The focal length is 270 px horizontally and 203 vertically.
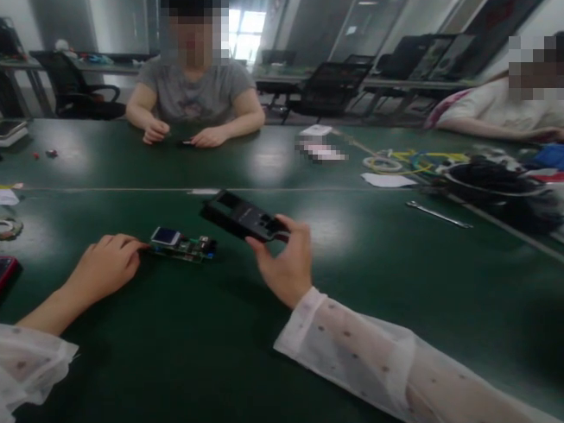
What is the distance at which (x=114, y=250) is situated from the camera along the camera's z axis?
31.1 cm

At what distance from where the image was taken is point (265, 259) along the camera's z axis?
34.6cm

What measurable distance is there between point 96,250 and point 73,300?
3.99 inches

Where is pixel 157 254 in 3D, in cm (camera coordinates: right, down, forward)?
(-18.2, 8.4, 36.7)

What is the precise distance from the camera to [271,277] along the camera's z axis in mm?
335

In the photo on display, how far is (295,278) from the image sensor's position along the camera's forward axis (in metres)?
0.330

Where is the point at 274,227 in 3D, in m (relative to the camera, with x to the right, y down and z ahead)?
(-0.010, 0.028, 0.367)

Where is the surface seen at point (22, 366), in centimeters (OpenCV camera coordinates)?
(-21.1, 17.4, 15.4)

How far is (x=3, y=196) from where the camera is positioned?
413 millimetres

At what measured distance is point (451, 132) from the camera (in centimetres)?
159.0

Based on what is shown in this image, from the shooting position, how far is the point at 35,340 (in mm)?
170

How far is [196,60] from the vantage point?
994 mm

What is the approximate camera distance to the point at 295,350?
0.286m
